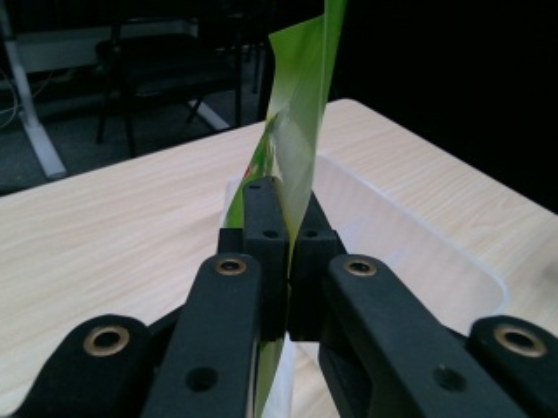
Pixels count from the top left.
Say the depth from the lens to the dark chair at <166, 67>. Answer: The image puts the dark chair at <166, 67> at a depth of 4.0 feet.
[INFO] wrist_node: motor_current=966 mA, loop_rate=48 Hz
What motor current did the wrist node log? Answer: 966 mA
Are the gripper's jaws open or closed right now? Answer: Closed, pinching something green
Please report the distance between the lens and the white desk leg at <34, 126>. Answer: Along the camera's viewing axis, the white desk leg at <34, 126> is 4.8 feet out.
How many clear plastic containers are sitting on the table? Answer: There is one clear plastic container on the table.
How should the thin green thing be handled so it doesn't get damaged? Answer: Gently, without creasing or tearing it
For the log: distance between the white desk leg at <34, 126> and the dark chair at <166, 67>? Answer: As the crow flies, the white desk leg at <34, 126> to the dark chair at <166, 67> is 2.3 feet.
